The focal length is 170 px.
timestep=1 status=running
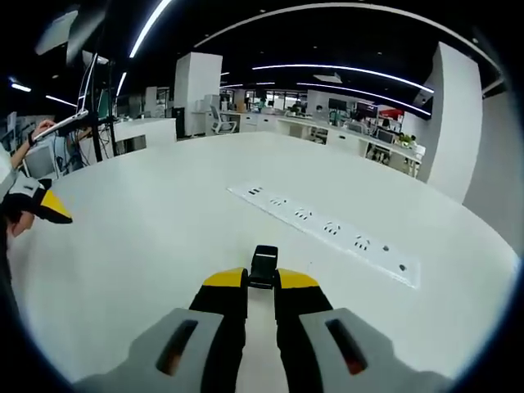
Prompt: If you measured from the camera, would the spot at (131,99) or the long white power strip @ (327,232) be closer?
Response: long white power strip @ (327,232)

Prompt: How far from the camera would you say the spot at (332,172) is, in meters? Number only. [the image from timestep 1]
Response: 0.371

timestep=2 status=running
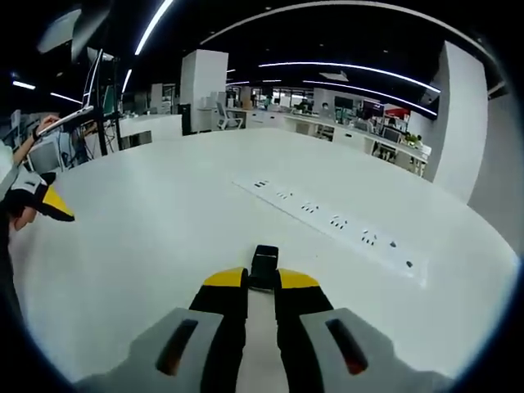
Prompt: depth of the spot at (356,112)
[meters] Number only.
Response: 3.548

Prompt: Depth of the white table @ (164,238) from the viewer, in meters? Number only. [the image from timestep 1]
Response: 0.155

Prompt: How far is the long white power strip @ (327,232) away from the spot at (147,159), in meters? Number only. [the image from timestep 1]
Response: 0.444

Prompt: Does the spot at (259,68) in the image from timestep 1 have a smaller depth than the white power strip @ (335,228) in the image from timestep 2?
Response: no

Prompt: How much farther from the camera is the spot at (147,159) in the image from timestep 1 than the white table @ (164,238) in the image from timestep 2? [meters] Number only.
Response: 0.231

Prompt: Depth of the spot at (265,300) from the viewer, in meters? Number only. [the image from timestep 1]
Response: 0.111

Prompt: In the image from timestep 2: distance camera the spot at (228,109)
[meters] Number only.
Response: 3.141

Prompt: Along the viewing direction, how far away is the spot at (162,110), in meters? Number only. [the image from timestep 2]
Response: 4.472

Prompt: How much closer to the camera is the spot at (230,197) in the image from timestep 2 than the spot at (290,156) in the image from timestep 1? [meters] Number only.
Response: 0.238

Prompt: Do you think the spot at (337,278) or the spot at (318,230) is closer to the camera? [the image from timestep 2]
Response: spot at (337,278)

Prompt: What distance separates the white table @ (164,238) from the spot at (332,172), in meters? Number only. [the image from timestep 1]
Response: 0.356

